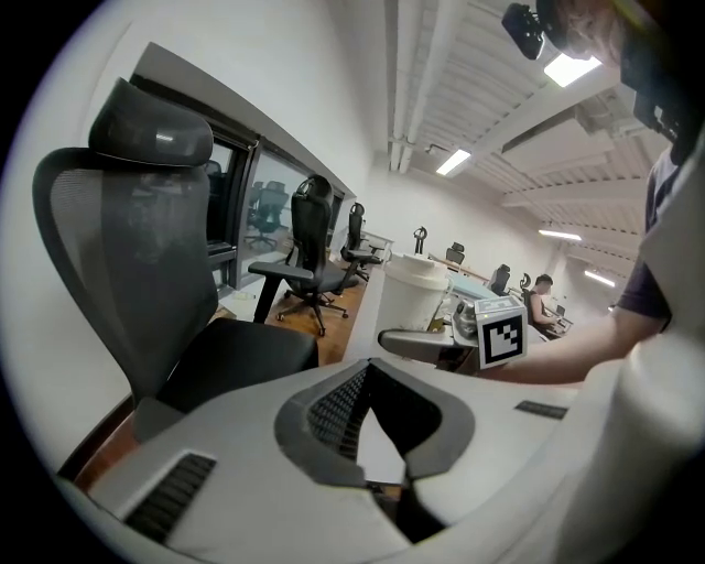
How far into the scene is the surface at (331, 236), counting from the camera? about 3.49 m
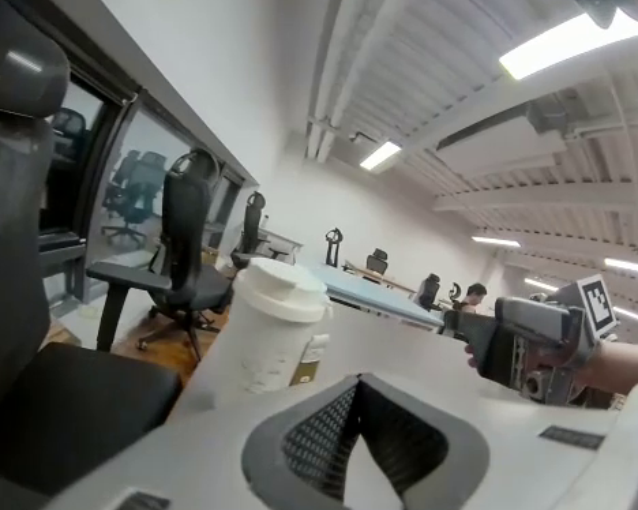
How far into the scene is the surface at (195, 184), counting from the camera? about 0.85 m
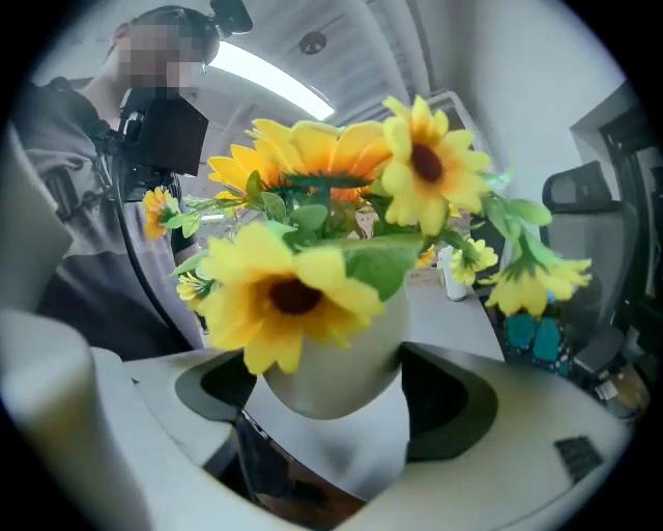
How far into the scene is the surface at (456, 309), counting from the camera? about 0.50 m
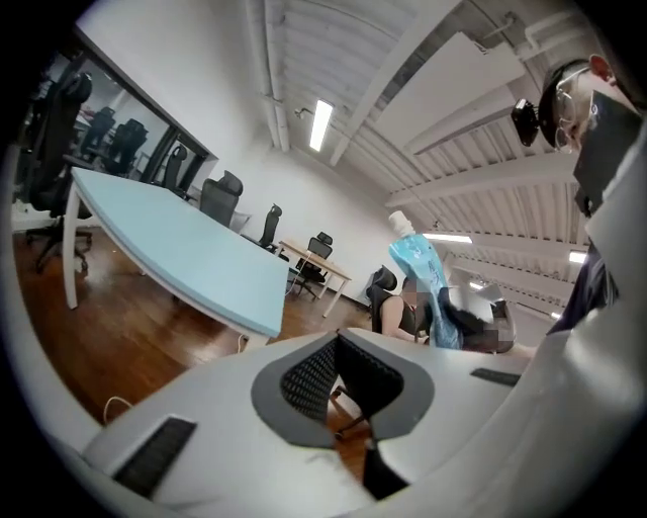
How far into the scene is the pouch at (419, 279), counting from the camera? about 0.12 m
